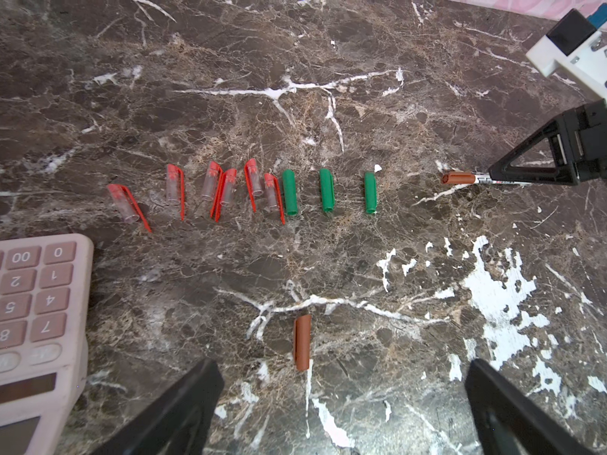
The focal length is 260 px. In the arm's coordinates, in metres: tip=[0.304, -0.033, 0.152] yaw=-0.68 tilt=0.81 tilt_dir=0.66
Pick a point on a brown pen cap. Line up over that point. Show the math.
Brown pen cap: pixel (303, 321)
Going straight down, the gripper lands at: (301, 342)
Gap right in the image ≈ 0.001 m
Gap up in the image ≈ 0.016 m
Image right, in the arm's axes = (cos(yaw), sin(yaw)) = (cos(-0.68), sin(-0.68)) = (0.778, -0.629)
Image up, in the arm's axes = (-sin(yaw), cos(yaw)) = (0.629, 0.778)
Move = gap right × image right + gap up × image up = 0.001 × (0.778, -0.629) + 0.016 × (0.629, 0.778) = (0.011, 0.012) m
Goal = tip + move = (0.304, -0.033) + (0.011, 0.012) = (0.315, -0.021) m
Distance to move = √(0.011² + 0.012²) = 0.016 m
Already lined up (within 0.02 m)? 0.016 < 0.02, so yes
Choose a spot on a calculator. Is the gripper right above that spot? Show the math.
Calculator: pixel (37, 269)
Going straight down, the gripper lands at: (301, 342)
Gap right in the image ≈ -0.195 m
Gap up in the image ≈ 0.052 m
Image right, in the arm's axes = (cos(yaw), sin(yaw)) = (cos(-0.68), sin(-0.68)) = (0.778, -0.629)
Image up, in the arm's axes = (-sin(yaw), cos(yaw)) = (0.629, 0.778)
Move = gap right × image right + gap up × image up = -0.195 × (0.778, -0.629) + 0.052 × (0.629, 0.778) = (-0.119, 0.163) m
Goal = tip + move = (0.304, -0.033) + (-0.119, 0.163) = (0.185, 0.130) m
Distance to move = √((-0.119)² + 0.163²) = 0.202 m
Lined up (within 0.02 m)? 0.202 ≥ 0.02, so no
